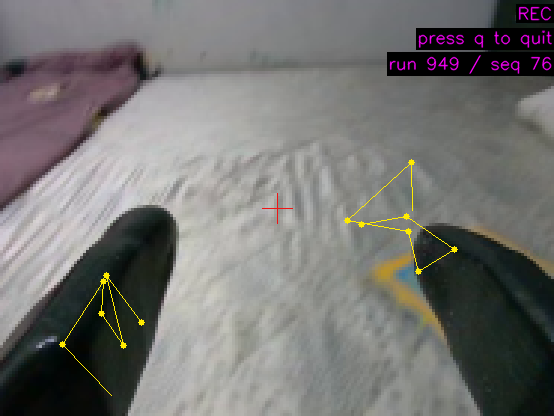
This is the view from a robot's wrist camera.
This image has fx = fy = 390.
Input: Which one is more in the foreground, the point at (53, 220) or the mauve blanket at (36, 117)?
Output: the point at (53, 220)
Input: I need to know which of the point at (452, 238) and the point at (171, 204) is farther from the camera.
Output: the point at (171, 204)
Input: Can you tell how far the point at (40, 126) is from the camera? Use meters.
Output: approx. 0.856 metres
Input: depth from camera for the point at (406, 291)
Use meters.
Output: approx. 0.381 metres
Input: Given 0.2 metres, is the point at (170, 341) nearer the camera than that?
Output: no
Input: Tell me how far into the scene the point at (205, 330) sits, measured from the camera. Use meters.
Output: approx. 0.357 metres
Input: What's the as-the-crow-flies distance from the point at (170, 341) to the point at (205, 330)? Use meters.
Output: approx. 0.033 metres
